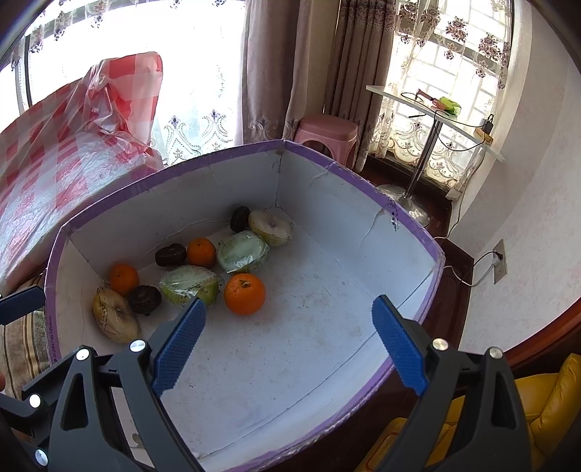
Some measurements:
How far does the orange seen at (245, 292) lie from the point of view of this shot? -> About 0.214 m.
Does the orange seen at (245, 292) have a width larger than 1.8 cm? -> yes
